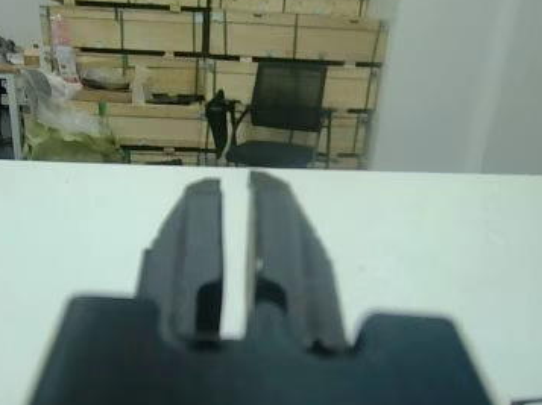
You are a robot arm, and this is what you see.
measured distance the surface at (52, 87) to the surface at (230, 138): 1.06 m.
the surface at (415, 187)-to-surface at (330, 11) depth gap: 2.50 m.
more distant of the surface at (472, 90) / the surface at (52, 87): The surface at (472, 90).
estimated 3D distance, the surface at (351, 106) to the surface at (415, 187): 2.50 m.
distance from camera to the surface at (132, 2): 3.00 m.
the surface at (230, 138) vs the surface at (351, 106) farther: The surface at (351, 106).
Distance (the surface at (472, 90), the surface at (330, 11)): 1.08 m.
